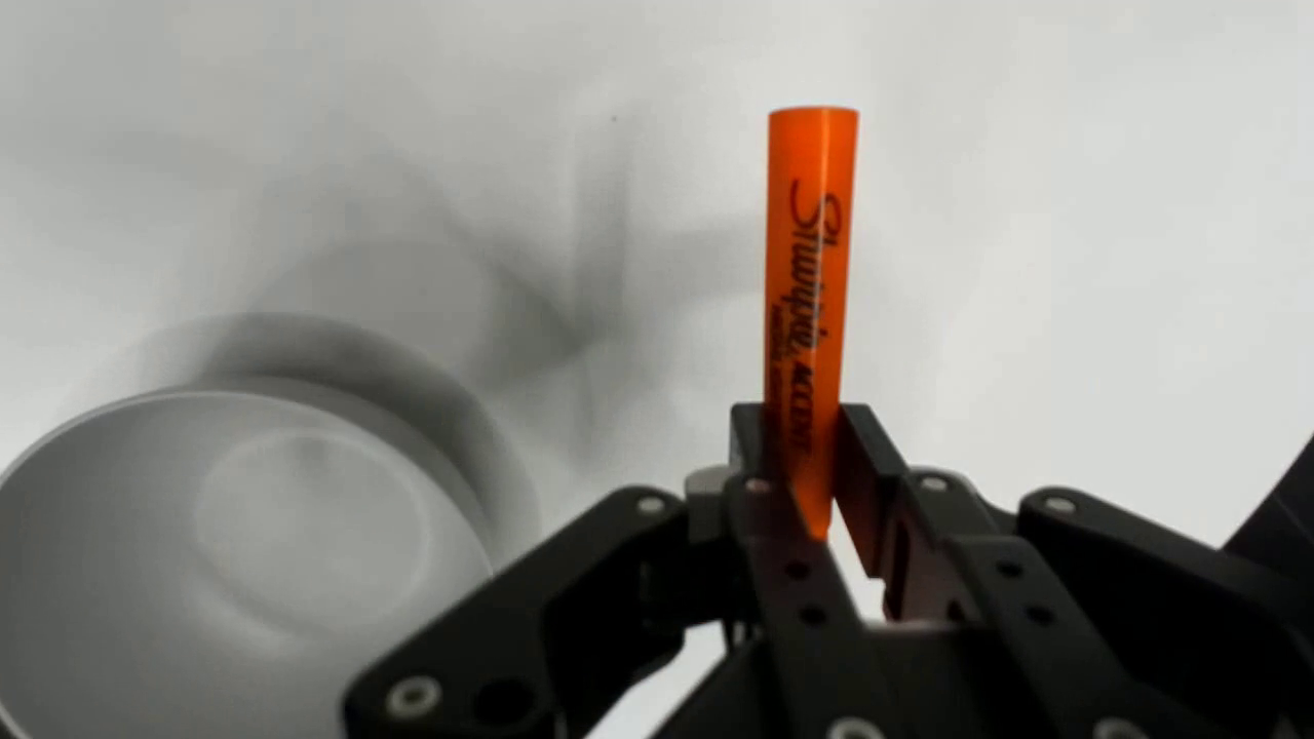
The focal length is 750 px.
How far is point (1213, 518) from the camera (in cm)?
35.8
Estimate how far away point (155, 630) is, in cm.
28.6
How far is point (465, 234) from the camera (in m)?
0.280
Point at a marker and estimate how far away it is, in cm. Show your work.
Location: (809, 237)
Edges: (766, 322), (844, 324)
Span in pixels = √((844 − 766)² + (324 − 322)²) = 78 px
Real span ≈ 1.6 cm
Depth = focal length × real span ÷ span in pixels = 750 × 1.6 ÷ 78 = 15.4 cm
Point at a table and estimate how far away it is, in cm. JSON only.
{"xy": [1079, 258], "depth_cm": 30.7}
